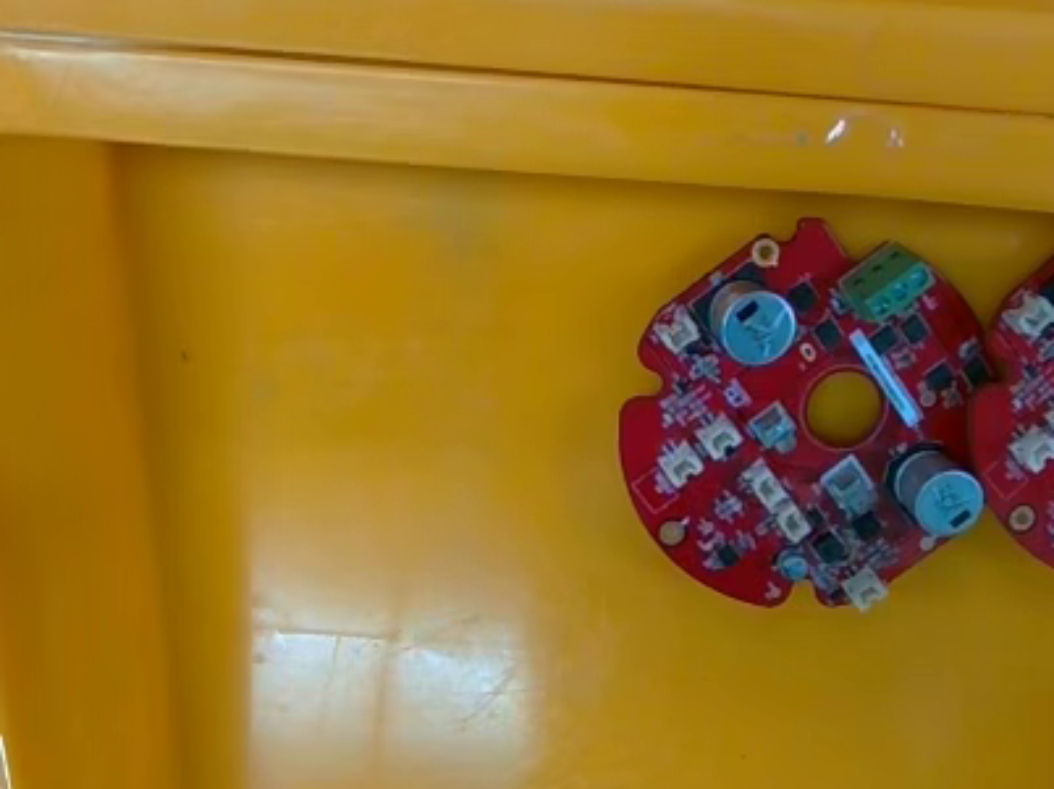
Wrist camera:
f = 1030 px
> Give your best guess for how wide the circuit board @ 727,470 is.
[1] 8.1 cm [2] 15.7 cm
[1] 8.1 cm
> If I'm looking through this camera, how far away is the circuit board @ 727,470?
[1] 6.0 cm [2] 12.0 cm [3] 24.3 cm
[3] 24.3 cm
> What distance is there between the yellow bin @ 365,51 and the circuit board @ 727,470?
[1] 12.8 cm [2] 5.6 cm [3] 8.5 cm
[1] 12.8 cm
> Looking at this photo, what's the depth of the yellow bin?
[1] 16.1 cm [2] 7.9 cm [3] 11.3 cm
[1] 16.1 cm
